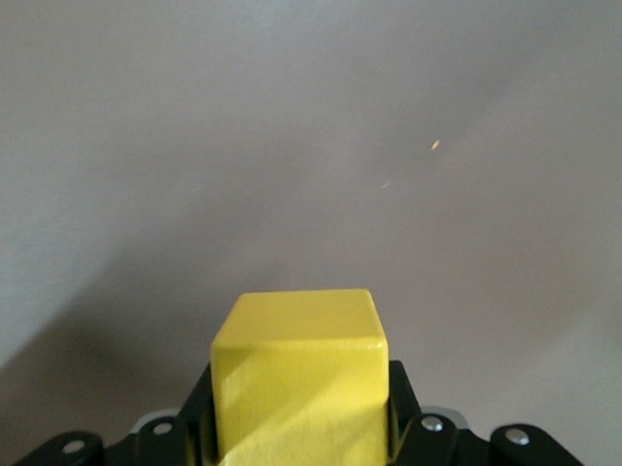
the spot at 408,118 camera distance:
12.2 in.
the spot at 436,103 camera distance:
12.2 in.
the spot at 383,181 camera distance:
12.7 in.
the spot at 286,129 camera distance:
11.8 in.
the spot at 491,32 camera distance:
11.8 in.
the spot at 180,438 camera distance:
4.6 in.
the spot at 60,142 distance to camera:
11.1 in.
